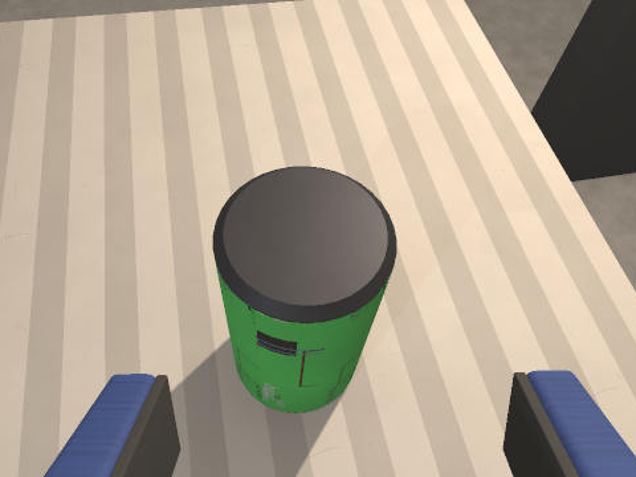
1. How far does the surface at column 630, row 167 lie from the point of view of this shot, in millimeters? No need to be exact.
1505mm
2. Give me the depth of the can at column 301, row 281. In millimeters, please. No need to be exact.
176mm
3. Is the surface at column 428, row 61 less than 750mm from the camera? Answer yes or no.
yes
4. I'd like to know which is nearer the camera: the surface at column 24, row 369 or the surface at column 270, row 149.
the surface at column 24, row 369
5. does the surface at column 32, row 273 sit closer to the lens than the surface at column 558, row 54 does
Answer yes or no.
yes
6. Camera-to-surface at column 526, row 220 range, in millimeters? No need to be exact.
348mm
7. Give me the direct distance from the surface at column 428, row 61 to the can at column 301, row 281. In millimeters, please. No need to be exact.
313mm
